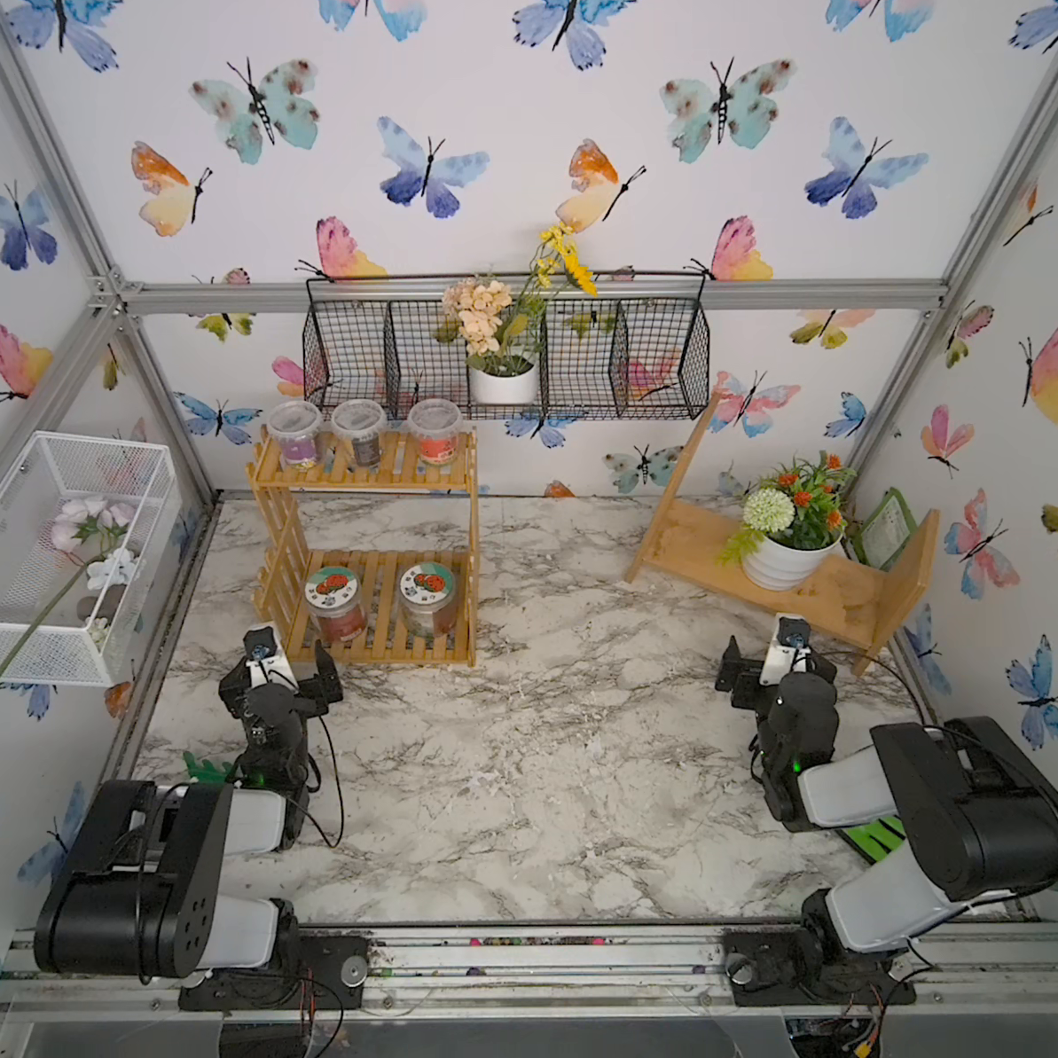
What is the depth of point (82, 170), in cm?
84.8
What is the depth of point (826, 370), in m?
1.063
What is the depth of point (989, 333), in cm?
91.8
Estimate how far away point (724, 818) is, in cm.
86.7
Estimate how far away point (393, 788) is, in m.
0.893
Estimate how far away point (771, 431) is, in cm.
115.4
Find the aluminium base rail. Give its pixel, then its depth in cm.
(1031, 985), 74.7 cm
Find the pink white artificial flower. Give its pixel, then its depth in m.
(84, 528), 0.755 m
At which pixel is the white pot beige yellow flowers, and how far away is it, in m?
(497, 320), 0.837 m
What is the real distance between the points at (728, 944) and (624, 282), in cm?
86.6
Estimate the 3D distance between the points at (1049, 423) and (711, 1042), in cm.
81.0
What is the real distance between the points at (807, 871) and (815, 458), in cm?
53.8
